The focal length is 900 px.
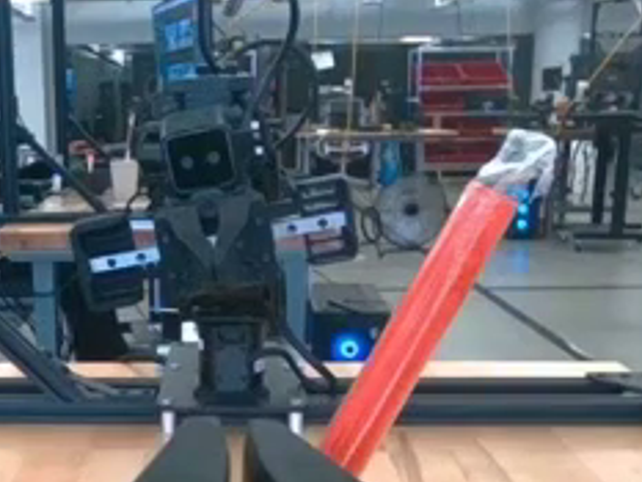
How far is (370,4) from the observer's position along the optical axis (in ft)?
15.345

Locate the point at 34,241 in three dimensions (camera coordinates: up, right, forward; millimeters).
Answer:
(4, -714, 2149)

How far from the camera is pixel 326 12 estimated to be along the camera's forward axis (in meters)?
4.601

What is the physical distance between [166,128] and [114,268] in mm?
107

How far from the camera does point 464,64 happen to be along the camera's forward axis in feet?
15.568

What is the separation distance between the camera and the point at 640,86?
4978 millimetres

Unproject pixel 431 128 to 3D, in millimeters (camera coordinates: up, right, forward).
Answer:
(548, 515, 4658)

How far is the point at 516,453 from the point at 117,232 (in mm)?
360

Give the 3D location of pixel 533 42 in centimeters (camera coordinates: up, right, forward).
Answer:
(99.8, 104.3, 493.9)

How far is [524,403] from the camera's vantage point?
0.813 metres

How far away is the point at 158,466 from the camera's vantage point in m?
0.086

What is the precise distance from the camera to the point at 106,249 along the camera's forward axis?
24.12 inches

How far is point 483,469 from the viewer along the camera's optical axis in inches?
27.35

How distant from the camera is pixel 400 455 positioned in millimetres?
717

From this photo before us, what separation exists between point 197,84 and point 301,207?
4.45 inches
